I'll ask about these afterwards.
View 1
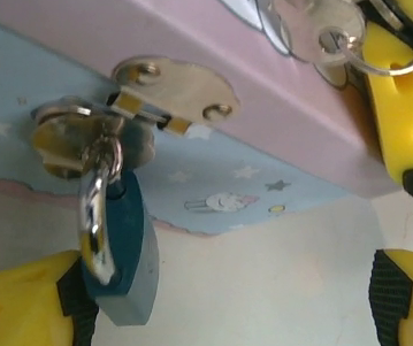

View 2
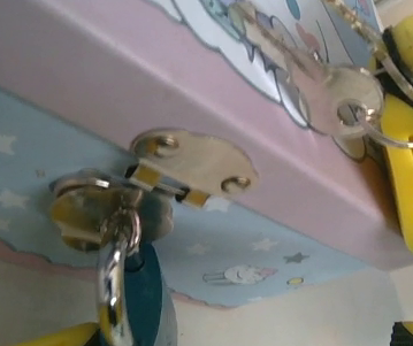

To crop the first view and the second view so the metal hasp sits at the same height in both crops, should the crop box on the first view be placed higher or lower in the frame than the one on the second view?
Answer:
higher
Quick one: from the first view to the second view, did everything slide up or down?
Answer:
down
